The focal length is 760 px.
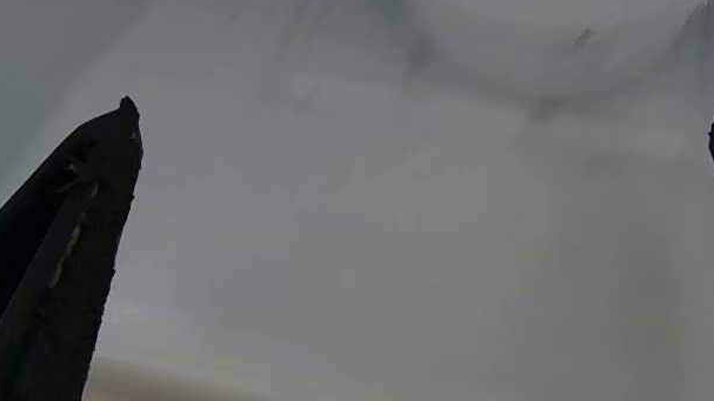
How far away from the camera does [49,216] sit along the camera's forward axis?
0.099 metres

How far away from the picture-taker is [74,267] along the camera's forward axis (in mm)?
94

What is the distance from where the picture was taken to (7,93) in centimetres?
20.6

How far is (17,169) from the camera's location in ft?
0.707

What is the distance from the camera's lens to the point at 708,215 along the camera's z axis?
15.0 cm

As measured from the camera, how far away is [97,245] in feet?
0.331
